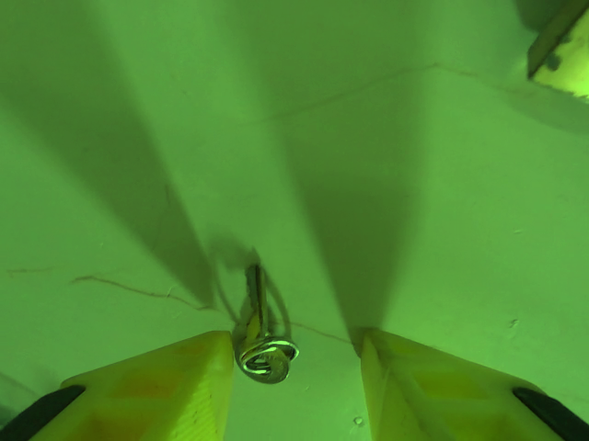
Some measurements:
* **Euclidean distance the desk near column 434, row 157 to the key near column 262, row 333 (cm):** 5.8
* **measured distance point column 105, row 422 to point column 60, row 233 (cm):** 5.3
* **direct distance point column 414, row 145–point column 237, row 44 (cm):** 4.1
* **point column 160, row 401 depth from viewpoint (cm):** 6.1
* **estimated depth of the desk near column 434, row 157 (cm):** 7.5
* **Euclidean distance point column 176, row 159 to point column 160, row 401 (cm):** 5.0
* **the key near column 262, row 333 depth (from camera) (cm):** 9.1
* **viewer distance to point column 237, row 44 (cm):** 7.2
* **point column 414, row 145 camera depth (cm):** 7.4
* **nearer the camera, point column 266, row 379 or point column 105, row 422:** point column 105, row 422
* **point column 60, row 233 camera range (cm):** 9.3
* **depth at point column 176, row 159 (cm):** 8.2
